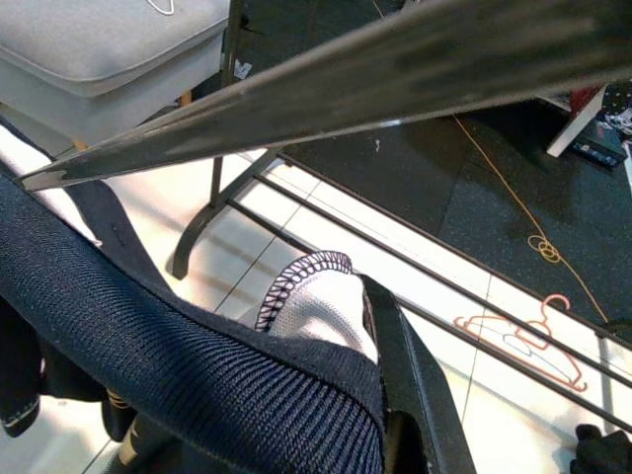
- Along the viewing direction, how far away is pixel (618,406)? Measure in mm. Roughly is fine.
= 898
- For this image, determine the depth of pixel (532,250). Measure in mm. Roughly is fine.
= 1127
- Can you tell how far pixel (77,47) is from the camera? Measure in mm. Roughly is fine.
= 625
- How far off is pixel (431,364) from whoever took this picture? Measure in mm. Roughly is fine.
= 79
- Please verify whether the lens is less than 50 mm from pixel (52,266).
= no
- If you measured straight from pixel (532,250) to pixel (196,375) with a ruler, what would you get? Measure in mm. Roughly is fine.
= 1238
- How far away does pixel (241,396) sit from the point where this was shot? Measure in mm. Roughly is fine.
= 63
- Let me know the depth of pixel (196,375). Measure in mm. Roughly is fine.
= 65
